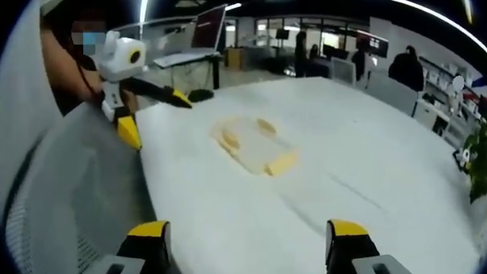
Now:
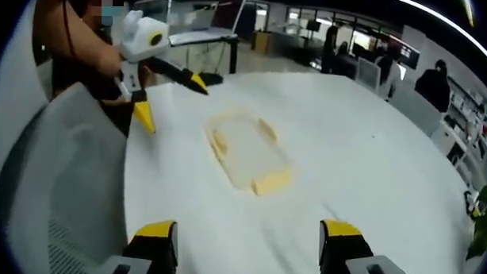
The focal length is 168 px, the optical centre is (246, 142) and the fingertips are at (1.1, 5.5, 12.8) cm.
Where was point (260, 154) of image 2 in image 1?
[266, 145]
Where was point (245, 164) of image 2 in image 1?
[255, 154]
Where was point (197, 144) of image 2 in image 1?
[206, 146]
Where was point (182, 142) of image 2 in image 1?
[192, 147]
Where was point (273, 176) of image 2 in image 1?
[283, 160]
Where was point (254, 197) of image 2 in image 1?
[269, 178]
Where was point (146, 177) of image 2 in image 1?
[167, 179]
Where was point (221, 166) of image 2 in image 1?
[234, 159]
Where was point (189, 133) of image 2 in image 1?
[197, 139]
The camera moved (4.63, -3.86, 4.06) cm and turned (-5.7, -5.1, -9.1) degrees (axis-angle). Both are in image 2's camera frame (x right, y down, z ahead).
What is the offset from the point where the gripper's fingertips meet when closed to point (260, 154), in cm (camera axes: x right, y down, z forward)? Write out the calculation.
In image 1: (266, 145)
Lens distortion: small
Corrected for the turn = (266, 145) rotated by (5.7, 5.1, 9.1) degrees = (282, 133)
Parallax in x = 282 - 260 = 22 px
Pixels from centre = 282 - 246 = 36 px
Depth = (focal length * move right - pixels from centre * move ahead) / parallax = (168 * 4.63 - 36 * 4.06) / 22 = (777.84 - 146.16) / 22 = 631.68 / 22 = 28.7 cm
Right of the camera = (x - centre x) * depth / focal length = (260 - 246) * 28.7 / 168 = 2.4 cm
Down from the camera = (y - centre y) * depth / focal length = (154 - 142) * 28.7 / 168 = 2.0 cm
Offset = (right, down, depth) - fingertips = (2.4, 2.0, 28.7) - (1.1, 5.5, 12.8) = (1.3, -3.5, 15.9) cm
Between the fingers? no
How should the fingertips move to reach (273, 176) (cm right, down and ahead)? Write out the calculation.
In image 1: (283, 160)
Lens distortion: small
Corrected for the turn = (283, 160) rotated by (5.7, 5.1, 9.1) degrees = (297, 150)
Parallax in y = 150 - 176 = -26 px
Pixels from centre = 150 - 142 = 8 px
Depth = (focal length * move down - pixels from centre * move ahead) / parallax = (168 * (-3.86) - 8 * 4.06) / (-26) = (-648.48 - 32.48) / (-26) = -680.96 / (-26) = 26.2 cm
Right of the camera: about 4.4 cm
Down from the camera: about 5.5 cm
Offset = (right, down, depth) - fingertips = (4.4, 5.5, 26.2) - (1.1, 5.5, 12.8) = (3.3, 0.0, 13.4) cm
Between the fingers? no
